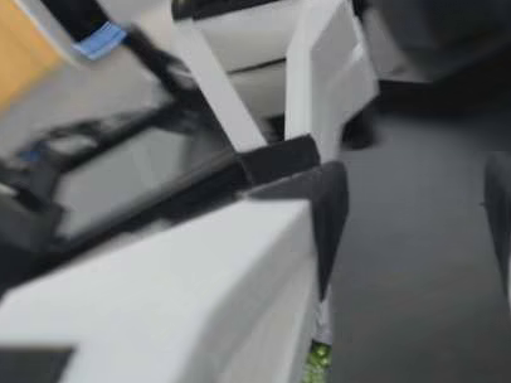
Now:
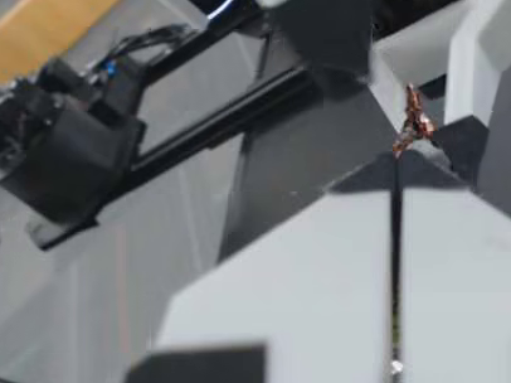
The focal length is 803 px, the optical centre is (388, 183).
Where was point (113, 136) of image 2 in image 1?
[33, 219]
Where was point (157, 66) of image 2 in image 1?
[80, 157]
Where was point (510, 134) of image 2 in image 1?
[417, 216]
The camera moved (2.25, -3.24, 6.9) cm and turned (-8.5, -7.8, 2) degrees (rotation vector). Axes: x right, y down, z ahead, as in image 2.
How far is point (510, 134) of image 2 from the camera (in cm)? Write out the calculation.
Same point in image 1: (417, 216)
Lens distortion: small
With the camera's turn undone = (417, 216) rotated by (8.5, 7.8, -2) degrees = (527, 93)
Parallax in y = 93 - 134 = -41 px
Pixels from centre = 93 - 183 = -90 px
Depth = (focal length * move down - pixels from centre * move ahead) / parallax = (803 * (-3.24) - (-90) * 6.9) / (-41) = (-2601.72 - (-621)) / (-41) = -1980.72 / (-41) = 48.3 cm
